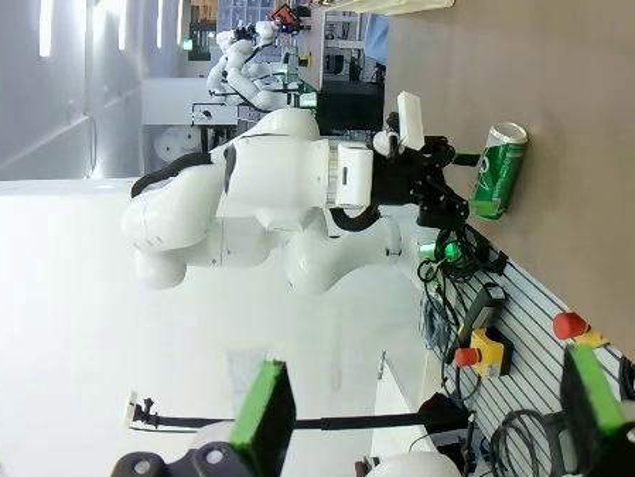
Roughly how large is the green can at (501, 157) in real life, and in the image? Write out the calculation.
Actual size ≈ 14.1 cm
Edge pixels: (482, 217), (513, 123)
Size in the image = √((513 - 482)² + (217 - 123)²) = 99 px
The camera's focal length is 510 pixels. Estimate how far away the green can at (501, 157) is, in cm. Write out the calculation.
Depth = focal length × actual size / size in the image = 510 × 14.1 / 99 = 72.6 cm
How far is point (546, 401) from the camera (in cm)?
83.4
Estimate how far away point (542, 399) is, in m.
0.84
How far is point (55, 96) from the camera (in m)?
3.00
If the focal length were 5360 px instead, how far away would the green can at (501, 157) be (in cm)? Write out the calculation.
Depth = focal length × actual size / size in the image = 5360 × 14.1 / 99 = 763.4 cm
